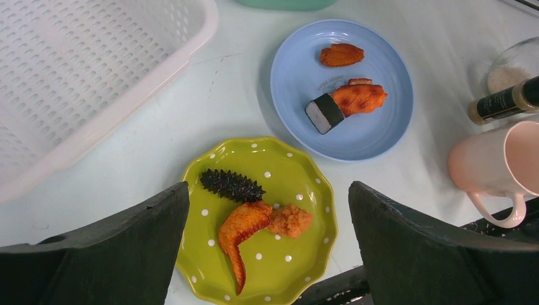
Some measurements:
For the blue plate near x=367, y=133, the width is 19.8 centimetres.
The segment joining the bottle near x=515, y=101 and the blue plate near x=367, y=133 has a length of 18.8 centimetres.
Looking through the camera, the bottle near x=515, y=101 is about 34.7 centimetres away.
